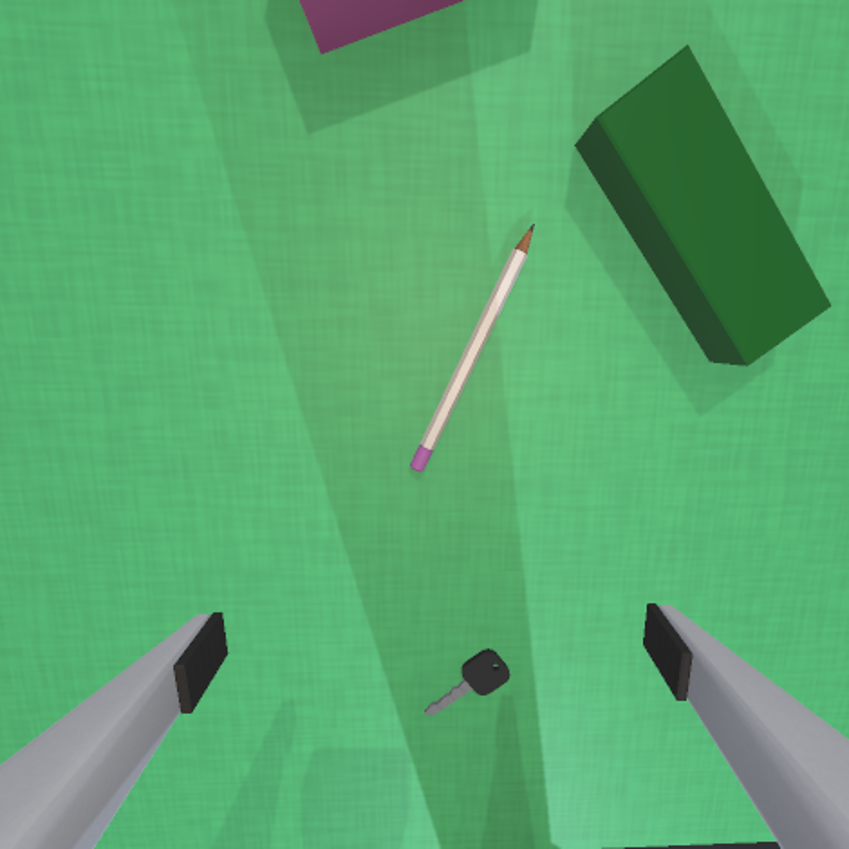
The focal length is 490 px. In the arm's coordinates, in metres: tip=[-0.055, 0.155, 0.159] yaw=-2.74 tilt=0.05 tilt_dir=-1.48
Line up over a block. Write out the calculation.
Block: pixel (701, 214)
Going straight down, the gripper lands at: (435, 476)
Error right in the image ≈ 0.106 m
Error up in the image ≈ 0.115 m
Image right, in the arm's axes = (cos(yaw), sin(yaw)) = (cos(-2.74), sin(-2.74)) = (-0.920, -0.391)
Image up, in the arm's axes = (-sin(yaw), cos(yaw)) = (0.391, -0.920)
Move = error right * image right + error up * image up = 0.106 * (-0.920, -0.391) + 0.115 * (0.391, -0.920) = (-0.053, -0.147) m
New position = tip + move = (-0.055, 0.155) + (-0.053, -0.147) = (-0.108, 0.008) m
Distance to move = sqrt((-0.053)^2 + (-0.147)^2) = 0.156 m
Lined up before the move (within 0.02 m)? 0.156 >= 0.02, so no
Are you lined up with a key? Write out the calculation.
Key: pixel (475, 680)
Going straight down, the gripper lands at: (435, 476)
Error right in the image ≈ 0.020 m
Error up in the image ≈ -0.113 m
Image right, in the arm's axes = (cos(yaw), sin(yaw)) = (cos(-2.74), sin(-2.74)) = (-0.920, -0.391)
Image up, in the arm's axes = (-sin(yaw), cos(yaw)) = (0.391, -0.920)
Move = error right * image right + error up * image up = 0.020 * (-0.920, -0.391) + (-0.113) * (0.391, -0.920) = (-0.063, 0.096) m
New position = tip + move = (-0.055, 0.155) + (-0.063, 0.096) = (-0.118, 0.251) m
Distance to move = sqrt((-0.063)^2 + 0.096^2) = 0.115 m
Lined up (within 0.02 m)? 0.115 >= 0.02, so no
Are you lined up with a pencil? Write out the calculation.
Pencil: pixel (472, 353)
Going straight down, the gripper lands at: (435, 476)
Error right in the image ≈ 0.018 m
Error up in the image ≈ 0.060 m
Image right, in the arm's axes = (cos(yaw), sin(yaw)) = (cos(-2.74), sin(-2.74)) = (-0.920, -0.391)
Image up, in the arm's axes = (-sin(yaw), cos(yaw)) = (0.391, -0.920)
Move = error right * image right + error up * image up = 0.018 * (-0.920, -0.391) + 0.060 * (0.391, -0.920) = (0.007, -0.062) m
New position = tip + move = (-0.055, 0.155) + (0.007, -0.062) = (-0.048, 0.093) m
Distance to move = sqrt(0.007^2 + (-0.062)^2) = 0.062 m
Lined up (within 0.02 m)? 0.062 >= 0.02, so no
